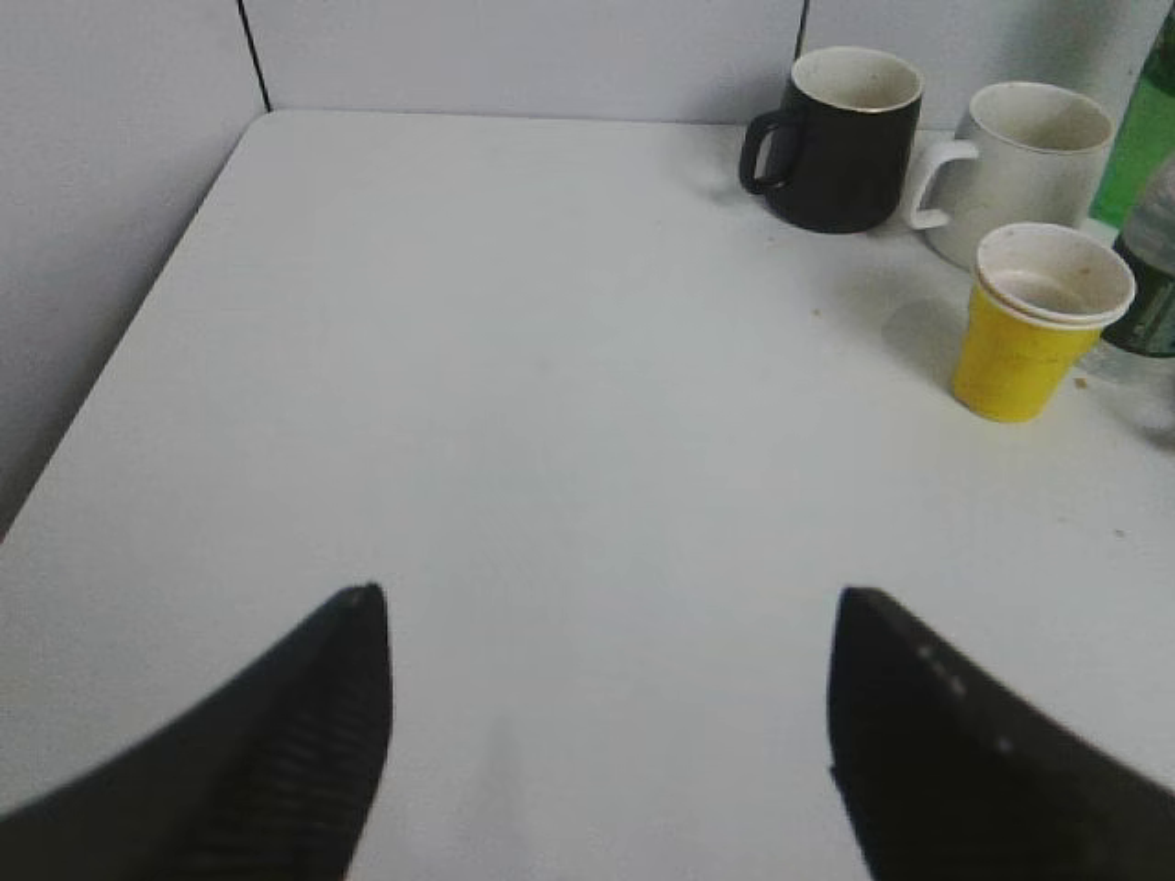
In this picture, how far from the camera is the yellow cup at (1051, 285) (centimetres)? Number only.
47.1
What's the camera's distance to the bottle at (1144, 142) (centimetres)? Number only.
55.8
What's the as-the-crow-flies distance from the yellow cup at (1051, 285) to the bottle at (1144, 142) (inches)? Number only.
6.6
